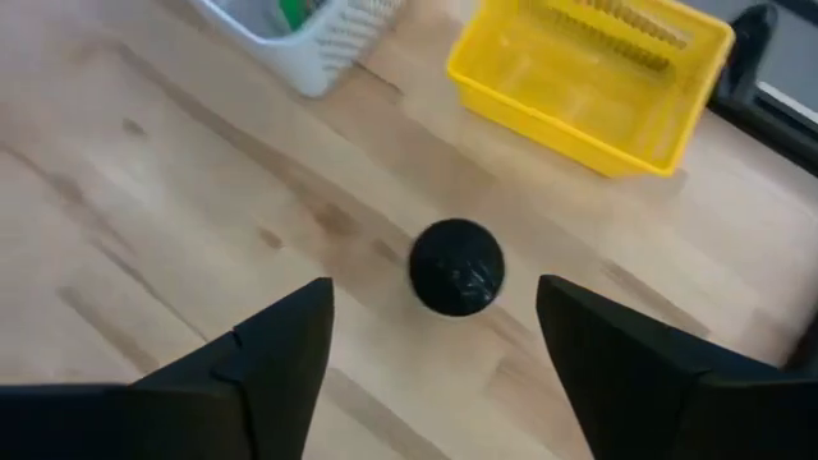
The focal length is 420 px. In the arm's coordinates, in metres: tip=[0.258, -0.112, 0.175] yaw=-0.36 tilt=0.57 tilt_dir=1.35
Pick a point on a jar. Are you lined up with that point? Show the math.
Jar: pixel (456, 266)
Going straight down, the gripper lands at: (445, 306)
Gap right in the picture ~ 0.005 m
Gap up in the picture ~ 0.017 m
Picture right, in the arm's axes = (cos(yaw), sin(yaw)) = (cos(-0.36), sin(-0.36)) = (0.936, -0.352)
Picture up, in the arm's axes = (-sin(yaw), cos(yaw)) = (0.352, 0.936)
Move = gap right * picture right + gap up * picture up = 0.005 * (0.936, -0.352) + 0.017 * (0.352, 0.936) = (0.011, 0.014) m
Goal = tip + move = (0.258, -0.112) + (0.011, 0.014) = (0.269, -0.098) m
Distance to move = sqrt(0.011**2 + 0.014**2) = 0.018 m
Lined up (within 0.02 m)? 0.018 < 0.02, so yes
